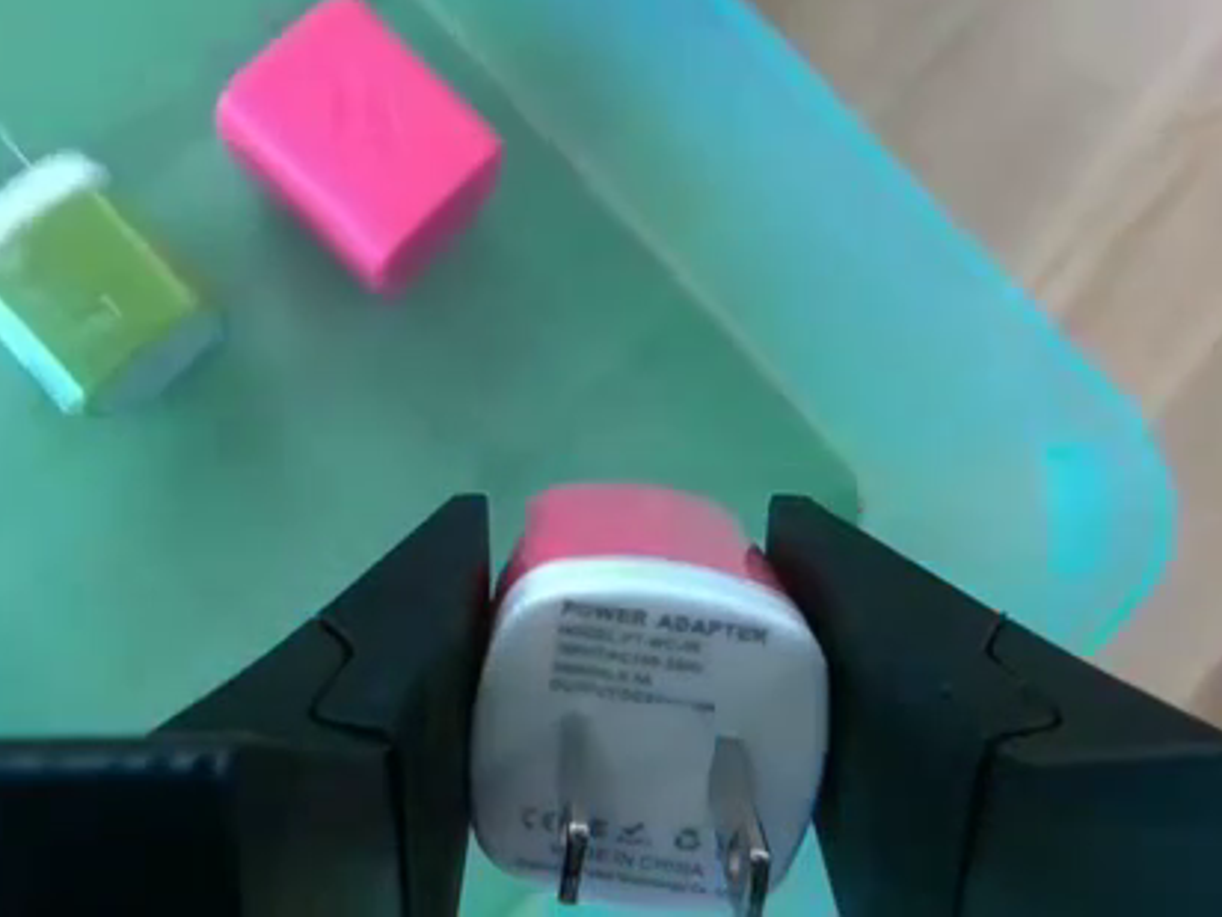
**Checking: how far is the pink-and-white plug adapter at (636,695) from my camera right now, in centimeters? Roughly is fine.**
8 centimeters

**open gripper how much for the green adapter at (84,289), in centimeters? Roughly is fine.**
3 centimeters

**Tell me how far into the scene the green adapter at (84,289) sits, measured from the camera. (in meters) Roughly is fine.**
0.16 meters

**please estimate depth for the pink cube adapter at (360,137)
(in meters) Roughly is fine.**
0.17 meters

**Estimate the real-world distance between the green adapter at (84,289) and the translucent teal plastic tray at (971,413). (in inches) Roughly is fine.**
7 inches

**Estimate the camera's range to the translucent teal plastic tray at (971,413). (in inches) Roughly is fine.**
8 inches

